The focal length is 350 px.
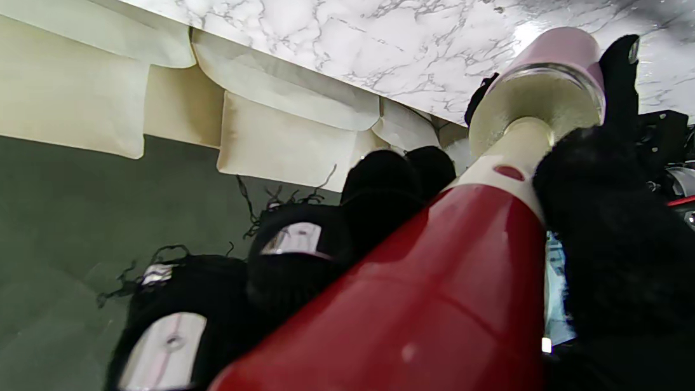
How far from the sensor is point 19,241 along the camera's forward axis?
0.427 meters

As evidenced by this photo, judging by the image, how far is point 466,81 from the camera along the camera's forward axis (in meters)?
0.568

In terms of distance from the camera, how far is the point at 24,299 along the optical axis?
426mm

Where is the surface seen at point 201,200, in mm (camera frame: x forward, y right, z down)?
(603, -248, 9)

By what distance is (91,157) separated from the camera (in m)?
0.488

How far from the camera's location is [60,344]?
45.0cm

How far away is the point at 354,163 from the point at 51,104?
54.9 centimetres

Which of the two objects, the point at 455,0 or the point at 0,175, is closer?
the point at 455,0

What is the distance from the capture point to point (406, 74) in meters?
0.560

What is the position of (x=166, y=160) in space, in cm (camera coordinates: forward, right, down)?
(56.1, -28.7, -5.6)

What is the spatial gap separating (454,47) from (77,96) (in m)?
0.516

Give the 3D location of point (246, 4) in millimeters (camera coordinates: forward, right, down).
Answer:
(400, -115, -220)

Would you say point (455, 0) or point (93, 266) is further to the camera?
point (93, 266)

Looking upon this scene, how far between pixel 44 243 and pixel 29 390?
177 mm

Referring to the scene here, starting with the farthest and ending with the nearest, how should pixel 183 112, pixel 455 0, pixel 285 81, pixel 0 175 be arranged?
pixel 285 81 > pixel 183 112 > pixel 0 175 > pixel 455 0

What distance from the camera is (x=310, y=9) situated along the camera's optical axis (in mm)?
403

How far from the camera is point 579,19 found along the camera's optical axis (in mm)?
384

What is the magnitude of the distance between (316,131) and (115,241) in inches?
16.56

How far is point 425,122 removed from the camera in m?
1.002

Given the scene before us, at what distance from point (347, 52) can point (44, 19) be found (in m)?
0.388

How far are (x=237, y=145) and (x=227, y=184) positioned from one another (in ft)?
0.246

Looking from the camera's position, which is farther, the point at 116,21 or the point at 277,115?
the point at 277,115

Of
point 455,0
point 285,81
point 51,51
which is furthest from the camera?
point 285,81
